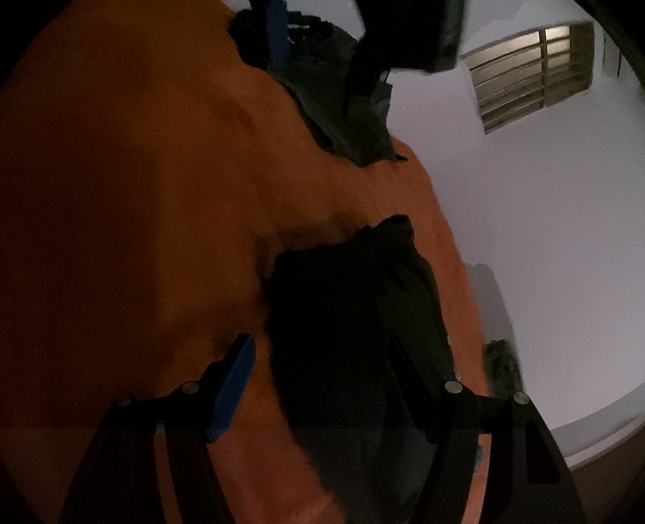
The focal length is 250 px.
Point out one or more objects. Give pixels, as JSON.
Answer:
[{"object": "dark grey garment", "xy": [343, 113]}, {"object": "black garment", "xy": [346, 322]}, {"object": "barred window", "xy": [531, 72]}]

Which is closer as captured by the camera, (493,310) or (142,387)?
(142,387)

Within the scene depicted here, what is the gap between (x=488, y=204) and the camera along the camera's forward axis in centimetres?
86.7

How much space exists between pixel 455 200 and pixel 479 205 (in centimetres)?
11.8

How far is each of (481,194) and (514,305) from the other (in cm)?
49.8

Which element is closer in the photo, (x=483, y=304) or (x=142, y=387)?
(x=142, y=387)

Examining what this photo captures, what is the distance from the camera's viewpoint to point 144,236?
0.096 m

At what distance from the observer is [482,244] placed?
2.925ft

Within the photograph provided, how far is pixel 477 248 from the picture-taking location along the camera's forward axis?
0.907 meters

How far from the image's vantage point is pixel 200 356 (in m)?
0.098

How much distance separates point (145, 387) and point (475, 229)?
1.138 m

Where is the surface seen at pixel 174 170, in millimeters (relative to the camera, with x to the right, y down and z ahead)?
(-86, -59, 119)

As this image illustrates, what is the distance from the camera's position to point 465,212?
94.4 cm

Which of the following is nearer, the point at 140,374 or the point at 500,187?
the point at 140,374

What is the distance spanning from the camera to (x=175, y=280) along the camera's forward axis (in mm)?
102

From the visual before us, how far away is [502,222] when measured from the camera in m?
0.829

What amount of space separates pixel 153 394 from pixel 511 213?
116.4 cm

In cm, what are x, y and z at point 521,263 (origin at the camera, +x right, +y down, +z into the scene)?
(81.9, -2.9, 76.9)
